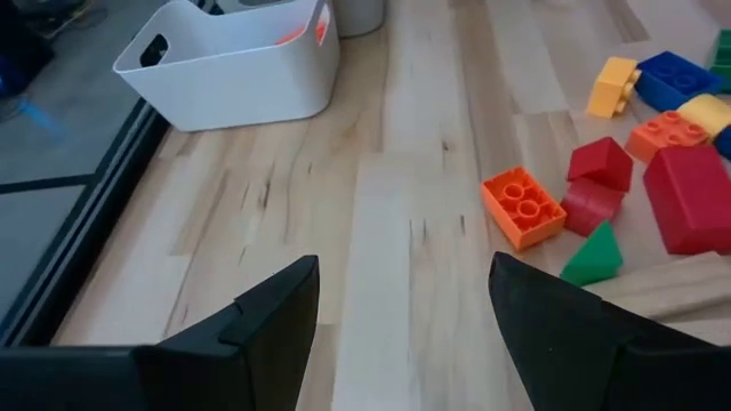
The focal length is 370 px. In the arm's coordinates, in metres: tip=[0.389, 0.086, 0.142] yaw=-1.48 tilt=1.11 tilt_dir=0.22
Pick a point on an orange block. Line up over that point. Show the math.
Orange block: at (529, 215)
Spot straight below the gripper: (446, 396)
Gap right in the picture ~ 0.069 m
Gap up in the picture ~ 0.099 m
Picture right, in the arm's axes = (cos(yaw), sin(yaw)) = (cos(-1.48), sin(-1.48)) = (0.091, -0.996)
Picture up, in the arm's axes = (-sin(yaw), cos(yaw)) = (0.996, 0.091)
Move = gap right * picture right + gap up * picture up = 0.069 * (0.091, -0.996) + 0.099 * (0.996, 0.091) = (0.105, -0.060) m
Goal = tip + move = (0.389, 0.086) + (0.105, -0.060) = (0.494, 0.026) m
Length of the move = sqrt(0.105**2 + (-0.060)**2) = 0.121 m
Already lined up (within 0.02 m)? 0.121 >= 0.02, so no
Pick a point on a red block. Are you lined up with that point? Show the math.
Red block: at (687, 177)
Spot straight below the gripper: (446, 396)
Gap right in the picture ~ 0.156 m
Gap up in the picture ~ 0.098 m
Picture right, in the arm's axes = (cos(yaw), sin(yaw)) = (cos(-1.48), sin(-1.48)) = (0.091, -0.996)
Picture up, in the arm's axes = (-sin(yaw), cos(yaw)) = (0.996, 0.091)
Move = gap right * picture right + gap up * picture up = 0.156 * (0.091, -0.996) + 0.098 * (0.996, 0.091) = (0.112, -0.146) m
Goal = tip + move = (0.389, 0.086) + (0.112, -0.146) = (0.501, -0.060) m
Length of the move = sqrt(0.112**2 + (-0.146)**2) = 0.184 m
Lined up (within 0.02 m)? 0.184 >= 0.02, so no
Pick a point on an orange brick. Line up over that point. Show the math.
Orange brick: at (620, 74)
Spot straight below the gripper: (446, 396)
Gap right in the picture ~ 0.159 m
Gap up in the picture ~ 0.196 m
Picture right, in the arm's axes = (cos(yaw), sin(yaw)) = (cos(-1.48), sin(-1.48)) = (0.091, -0.996)
Picture up, in the arm's axes = (-sin(yaw), cos(yaw)) = (0.996, 0.091)
Move = gap right * picture right + gap up * picture up = 0.159 * (0.091, -0.996) + 0.196 * (0.996, 0.091) = (0.210, -0.141) m
Goal = tip + move = (0.389, 0.086) + (0.210, -0.141) = (0.599, -0.055) m
Length of the move = sqrt(0.210**2 + (-0.141)**2) = 0.253 m
Already lined up (within 0.02 m)? 0.253 >= 0.02, so no
